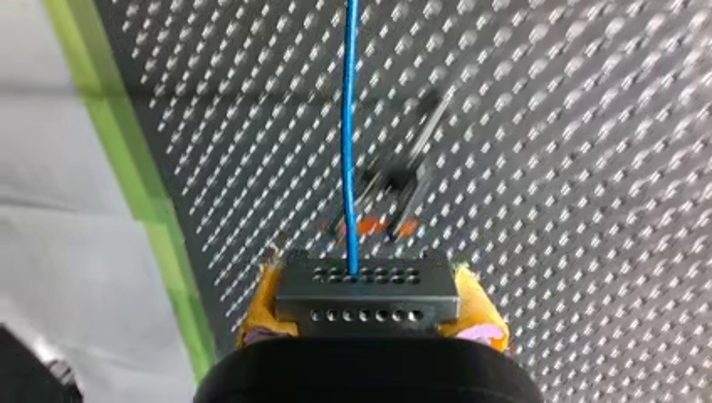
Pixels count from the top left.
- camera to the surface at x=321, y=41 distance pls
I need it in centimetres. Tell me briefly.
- The depth of the surface at x=321, y=41 is 33.6 cm.
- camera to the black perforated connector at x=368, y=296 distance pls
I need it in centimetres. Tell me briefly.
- The depth of the black perforated connector at x=368, y=296 is 11.1 cm.
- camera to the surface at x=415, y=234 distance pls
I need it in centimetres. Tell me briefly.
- The depth of the surface at x=415, y=234 is 38.8 cm.
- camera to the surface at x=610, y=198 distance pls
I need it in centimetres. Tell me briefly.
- The depth of the surface at x=610, y=198 is 32.6 cm.
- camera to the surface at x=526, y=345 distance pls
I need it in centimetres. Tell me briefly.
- The depth of the surface at x=526, y=345 is 41.0 cm.
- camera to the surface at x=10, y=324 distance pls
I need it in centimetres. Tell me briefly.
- The depth of the surface at x=10, y=324 is 69.4 cm.
